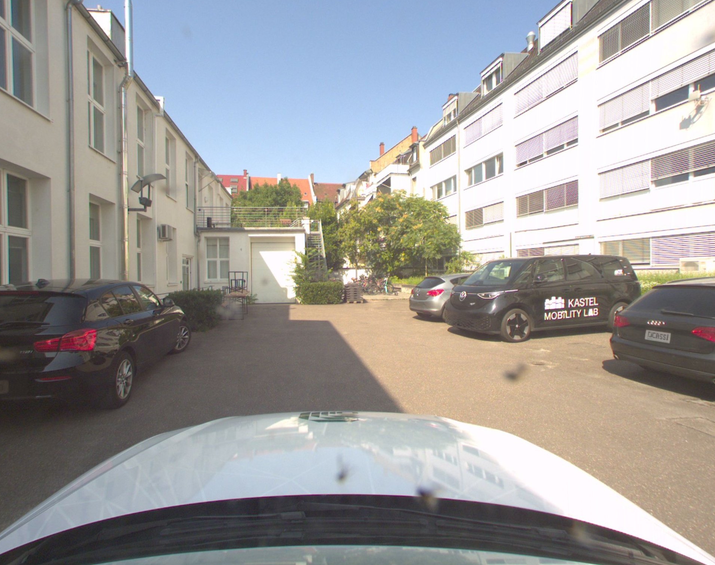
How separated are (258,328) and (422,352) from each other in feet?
15.4

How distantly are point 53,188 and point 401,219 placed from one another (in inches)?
829

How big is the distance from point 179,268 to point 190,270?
247 centimetres

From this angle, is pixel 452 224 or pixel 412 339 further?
pixel 452 224

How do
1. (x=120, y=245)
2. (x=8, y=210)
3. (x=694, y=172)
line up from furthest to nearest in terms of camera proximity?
(x=694, y=172) → (x=120, y=245) → (x=8, y=210)

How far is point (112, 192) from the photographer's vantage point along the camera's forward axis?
9.56 m

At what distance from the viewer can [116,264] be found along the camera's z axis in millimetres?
9781

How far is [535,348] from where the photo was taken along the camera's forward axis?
756cm

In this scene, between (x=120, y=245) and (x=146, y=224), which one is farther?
(x=146, y=224)

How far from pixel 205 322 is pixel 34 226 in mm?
4197

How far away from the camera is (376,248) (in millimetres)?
26113

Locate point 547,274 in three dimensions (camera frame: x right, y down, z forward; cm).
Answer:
(449, -20, 912)

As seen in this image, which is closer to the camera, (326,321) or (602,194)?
(326,321)

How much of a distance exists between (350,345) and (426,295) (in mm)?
4557

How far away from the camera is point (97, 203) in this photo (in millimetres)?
9407

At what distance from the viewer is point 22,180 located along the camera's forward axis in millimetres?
6772

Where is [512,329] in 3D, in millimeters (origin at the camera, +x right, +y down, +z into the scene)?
(3331, 1011, 8255)

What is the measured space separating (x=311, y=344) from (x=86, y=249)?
6.04 m

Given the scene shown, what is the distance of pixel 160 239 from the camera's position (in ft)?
42.5

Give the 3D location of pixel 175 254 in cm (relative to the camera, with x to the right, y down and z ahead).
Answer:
(-805, -120, 1518)

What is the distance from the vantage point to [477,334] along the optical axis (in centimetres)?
919

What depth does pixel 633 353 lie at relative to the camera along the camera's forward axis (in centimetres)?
521

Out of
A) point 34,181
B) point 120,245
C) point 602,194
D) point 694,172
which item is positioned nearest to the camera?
point 34,181
